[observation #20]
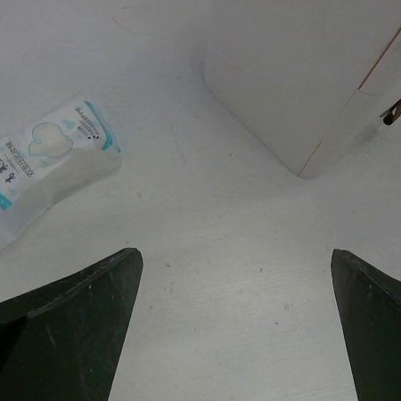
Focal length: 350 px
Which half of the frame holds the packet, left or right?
left
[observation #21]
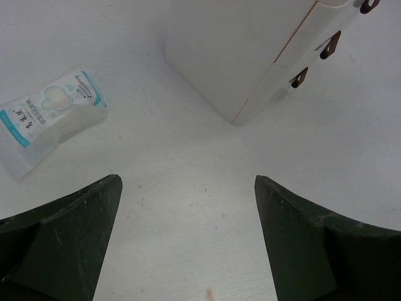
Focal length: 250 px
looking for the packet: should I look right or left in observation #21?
left
